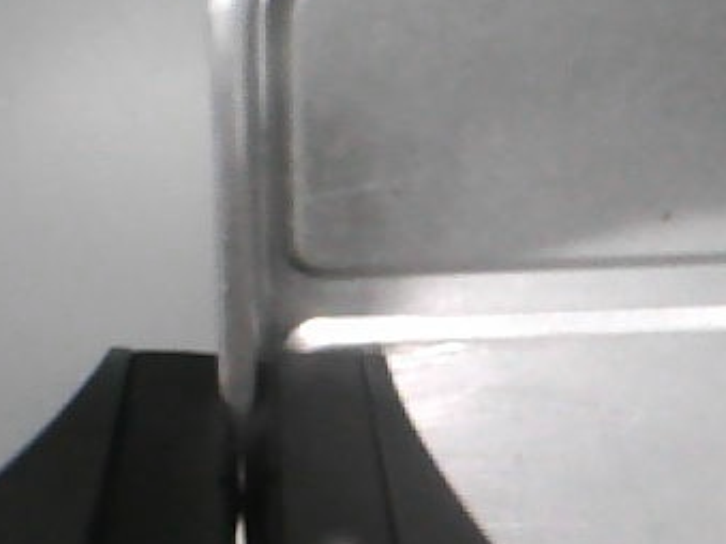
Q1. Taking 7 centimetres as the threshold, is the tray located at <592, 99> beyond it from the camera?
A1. yes

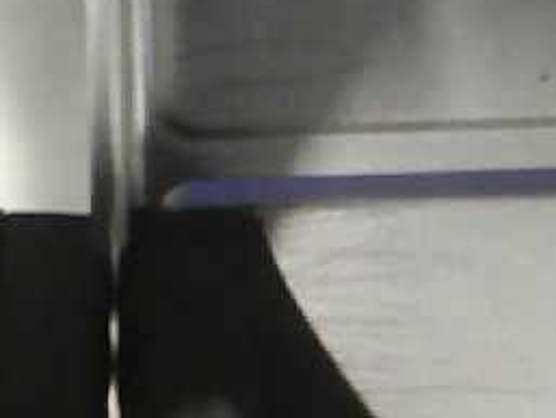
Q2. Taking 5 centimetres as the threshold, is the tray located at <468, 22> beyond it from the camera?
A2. yes

